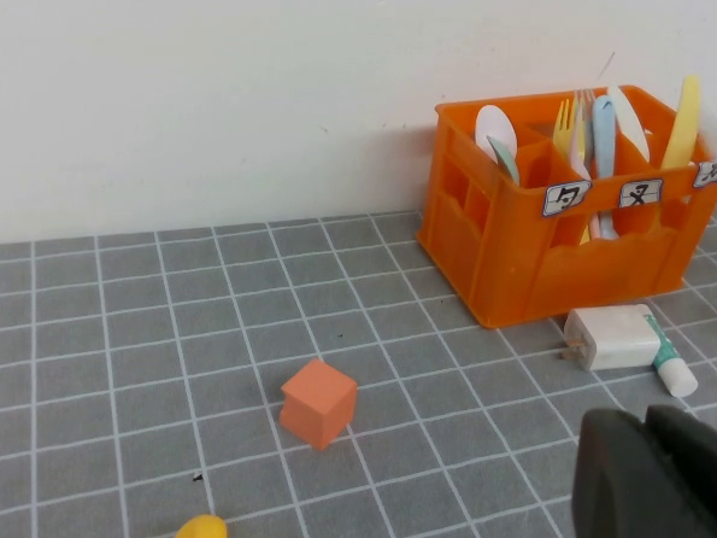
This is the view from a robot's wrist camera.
Q1. Measure the grey table at pixel 151,341 to pixel 39,439, straight line. Measure in metres. Roughly is fine.
A1. 0.11 meters

Q2. Which is closer: pixel 94,384, pixel 113,287?
A2. pixel 94,384

Q3. Let me check the distance from pixel 94,384 to pixel 113,287. Measure in metres. Roughly is fine.
A3. 0.11 meters

Q4. How far off is the grey table at pixel 151,341 from whoever took this picture (metres)? Roughly is fine.
A4. 0.55 meters

Q5. What depth would a depth sensor at the camera report for pixel 446,93 (metres)? Roughly is fine.
A5. 0.66 meters

Q6. Is it pixel 65,228 or pixel 39,439 that's closer to the camera?
A6. pixel 39,439

